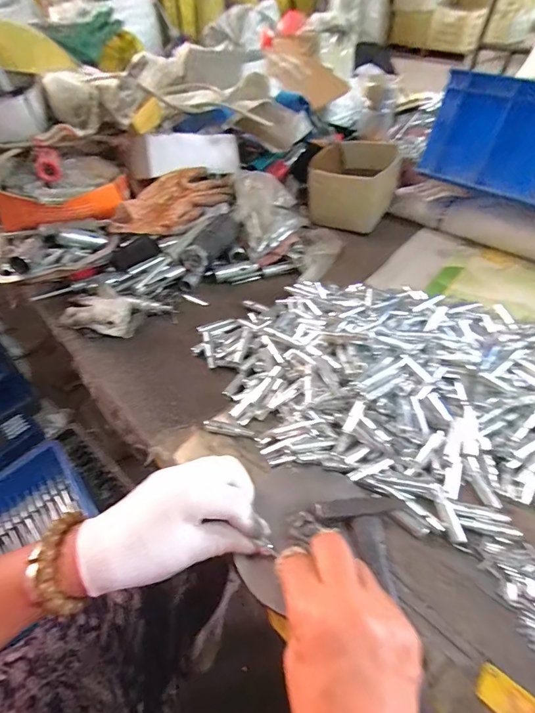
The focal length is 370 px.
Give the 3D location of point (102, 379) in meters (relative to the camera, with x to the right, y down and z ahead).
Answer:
(-0.203, 0.029, 0.457)

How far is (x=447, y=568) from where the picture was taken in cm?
31.4

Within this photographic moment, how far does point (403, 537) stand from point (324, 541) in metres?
0.107

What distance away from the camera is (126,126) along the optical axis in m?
0.576

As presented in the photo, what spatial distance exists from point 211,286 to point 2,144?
379 millimetres

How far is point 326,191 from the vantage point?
25.30 inches

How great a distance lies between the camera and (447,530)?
32.8 cm

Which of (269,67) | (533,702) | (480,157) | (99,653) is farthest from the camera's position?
(269,67)

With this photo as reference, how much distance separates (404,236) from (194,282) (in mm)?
387

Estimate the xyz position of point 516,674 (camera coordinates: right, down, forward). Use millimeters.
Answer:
(179, 230, 268)

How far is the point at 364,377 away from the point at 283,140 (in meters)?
0.528

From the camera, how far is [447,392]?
1.249 feet

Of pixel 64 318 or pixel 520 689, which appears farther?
pixel 64 318

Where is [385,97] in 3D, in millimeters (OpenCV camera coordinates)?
(225, -495, 710)

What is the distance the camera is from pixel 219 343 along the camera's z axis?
47.8cm

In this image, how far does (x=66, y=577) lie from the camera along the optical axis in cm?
26.4

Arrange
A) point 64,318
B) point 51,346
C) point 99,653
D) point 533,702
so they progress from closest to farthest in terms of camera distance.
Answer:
1. point 533,702
2. point 99,653
3. point 64,318
4. point 51,346

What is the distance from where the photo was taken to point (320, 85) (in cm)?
81.4

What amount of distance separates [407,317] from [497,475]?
20.2 centimetres

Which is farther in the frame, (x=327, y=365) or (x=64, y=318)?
(x=64, y=318)

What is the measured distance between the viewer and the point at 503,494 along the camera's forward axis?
1.158 ft

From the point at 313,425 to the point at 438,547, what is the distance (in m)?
0.150
